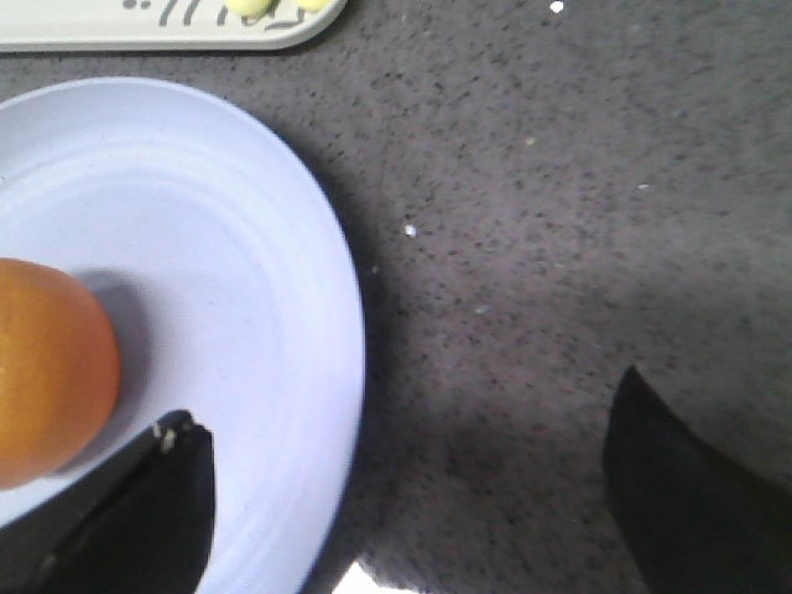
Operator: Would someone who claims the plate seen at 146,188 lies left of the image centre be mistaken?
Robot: no
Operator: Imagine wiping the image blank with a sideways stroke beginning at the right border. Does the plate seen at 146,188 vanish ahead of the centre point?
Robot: no
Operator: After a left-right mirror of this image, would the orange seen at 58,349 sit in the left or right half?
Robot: right
